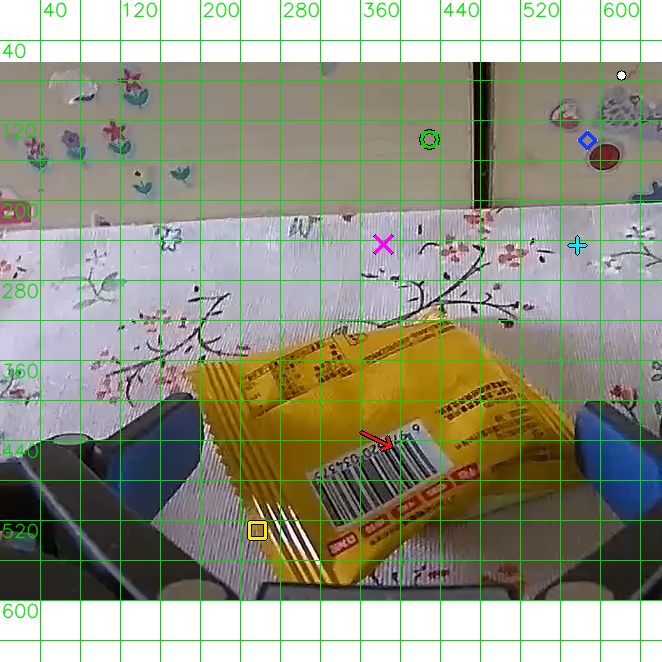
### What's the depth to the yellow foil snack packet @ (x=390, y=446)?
About 0.142 m.

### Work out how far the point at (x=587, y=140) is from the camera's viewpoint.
About 0.198 m.

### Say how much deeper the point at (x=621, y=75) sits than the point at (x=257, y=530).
About 0.044 m.

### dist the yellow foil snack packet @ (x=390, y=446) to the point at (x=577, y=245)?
About 0.104 m.

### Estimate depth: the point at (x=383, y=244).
About 0.217 m.

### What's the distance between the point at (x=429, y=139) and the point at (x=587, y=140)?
About 0.053 m.

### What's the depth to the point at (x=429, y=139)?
About 0.204 m.

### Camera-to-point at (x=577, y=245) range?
About 0.202 m.

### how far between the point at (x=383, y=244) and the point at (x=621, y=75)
About 0.096 m.

